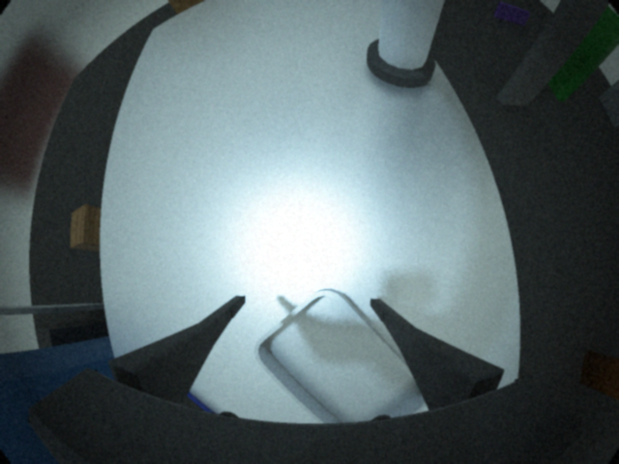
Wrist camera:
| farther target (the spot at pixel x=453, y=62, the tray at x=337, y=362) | The spot at pixel x=453, y=62. |
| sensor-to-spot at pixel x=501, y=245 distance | 19 centimetres. |
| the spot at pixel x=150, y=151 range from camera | 28 centimetres. |
